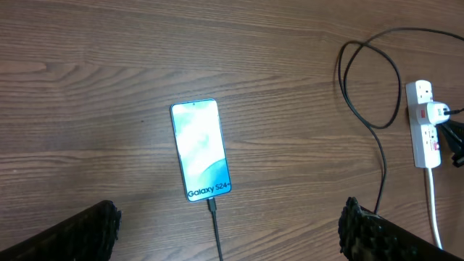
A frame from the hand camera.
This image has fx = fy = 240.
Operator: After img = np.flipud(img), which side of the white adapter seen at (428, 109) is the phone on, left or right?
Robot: Left.
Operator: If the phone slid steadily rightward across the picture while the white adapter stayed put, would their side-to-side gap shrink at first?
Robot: Yes.
